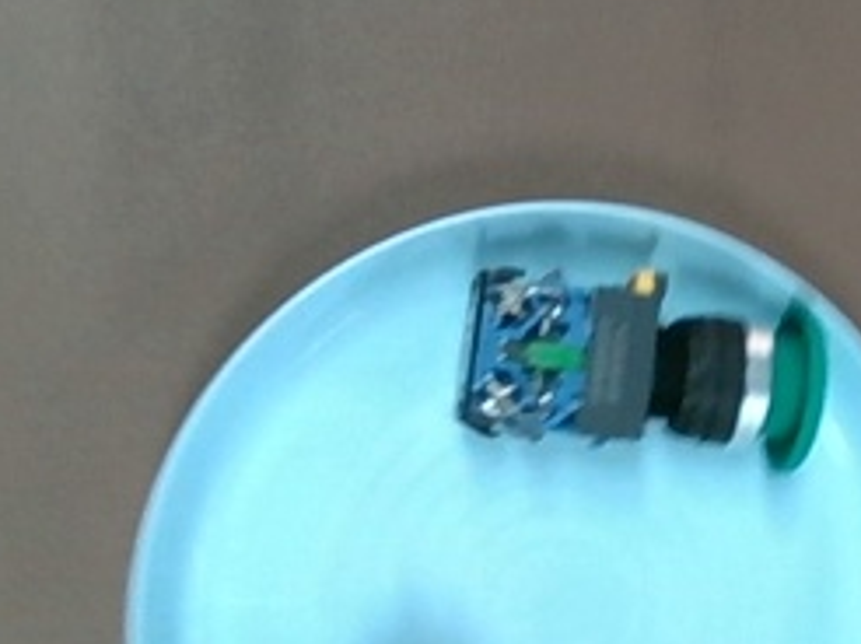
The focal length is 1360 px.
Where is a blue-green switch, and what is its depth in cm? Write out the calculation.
Pixel: (621, 365)
Edges: (472, 339), (826, 384)
Size in the image = sqrt((826 - 472)^2 + (384 - 339)^2) = 357 px
True size: about 7.6 cm
Distance from the camera = focal length * true size / size in the image = 1360 * 7.6 / 357 = 29.0 cm
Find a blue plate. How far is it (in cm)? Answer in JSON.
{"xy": [236, 586], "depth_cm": 29.6}
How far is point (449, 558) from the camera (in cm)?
30.7
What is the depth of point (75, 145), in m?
0.29
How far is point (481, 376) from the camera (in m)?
0.28
